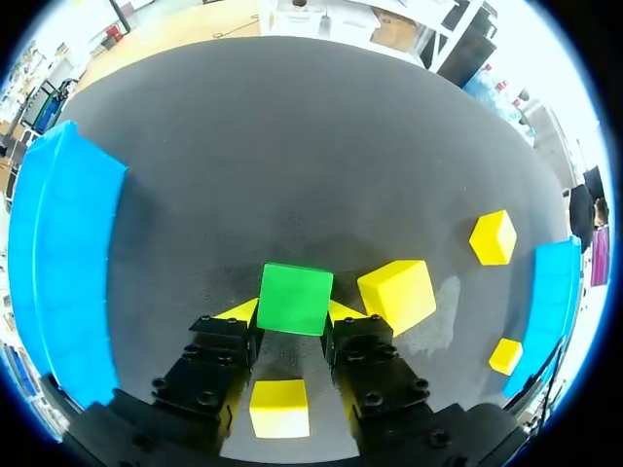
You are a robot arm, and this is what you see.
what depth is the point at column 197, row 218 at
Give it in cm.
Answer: 11.1 cm
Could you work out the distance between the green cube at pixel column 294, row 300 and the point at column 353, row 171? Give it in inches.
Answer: 3.2 in
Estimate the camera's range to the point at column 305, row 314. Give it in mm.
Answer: 89 mm
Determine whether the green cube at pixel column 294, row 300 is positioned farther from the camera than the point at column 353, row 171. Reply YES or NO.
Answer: NO
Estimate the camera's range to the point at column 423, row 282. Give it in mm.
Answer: 80 mm
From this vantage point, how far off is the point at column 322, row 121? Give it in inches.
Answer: 4.9 in
